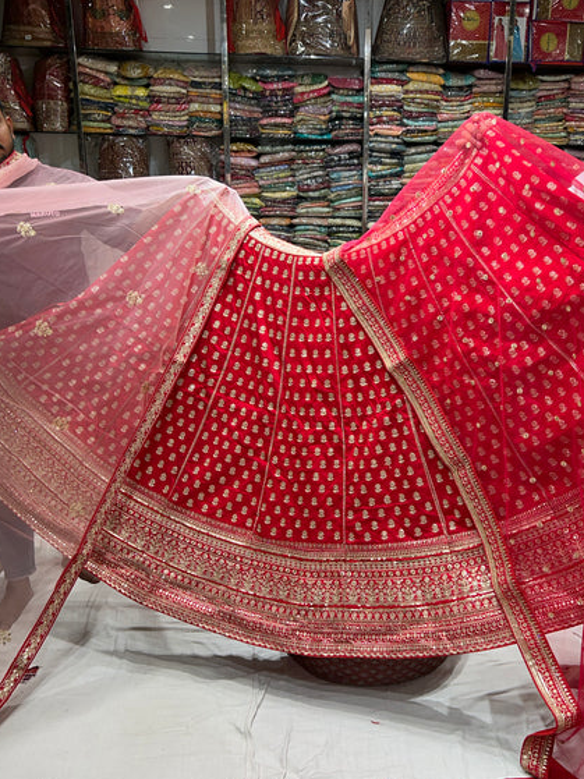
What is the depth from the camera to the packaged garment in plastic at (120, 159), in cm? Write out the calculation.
Edge pixels: (98, 158), (148, 158)
Actual size across the line of sight ≈ 27.6 cm
Size in the image = 148 − 98 = 50 px
Focal length ≈ 730 px
Distance = focal length × actual size ÷ size in the image = 730 × 27.6 ÷ 50 = 403.0 cm
